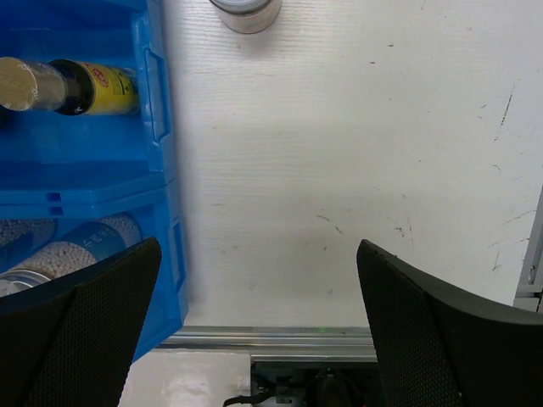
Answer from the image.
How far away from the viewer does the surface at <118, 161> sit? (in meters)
approximately 0.342 m
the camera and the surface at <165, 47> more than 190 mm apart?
yes
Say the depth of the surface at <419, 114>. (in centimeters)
approximately 32.7 cm
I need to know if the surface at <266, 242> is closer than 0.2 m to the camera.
no
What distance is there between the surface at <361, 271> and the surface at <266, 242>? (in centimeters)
approximately 23.5 cm
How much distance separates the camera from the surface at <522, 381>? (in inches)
approximately 2.2 in
